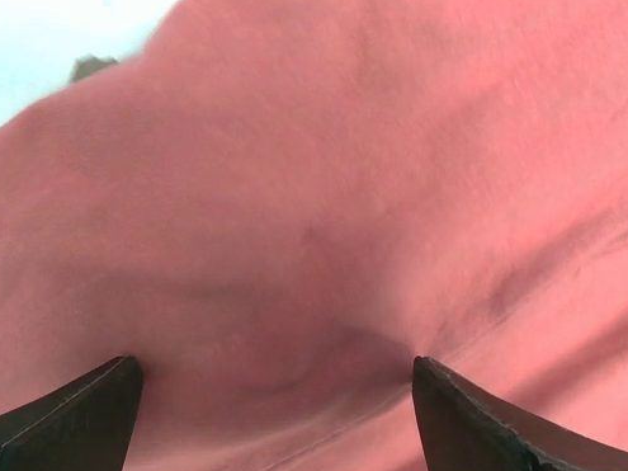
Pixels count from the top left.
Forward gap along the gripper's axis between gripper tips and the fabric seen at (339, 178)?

~3.3 cm

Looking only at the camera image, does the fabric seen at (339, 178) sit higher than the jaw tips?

Yes

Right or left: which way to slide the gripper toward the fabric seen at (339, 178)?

Right

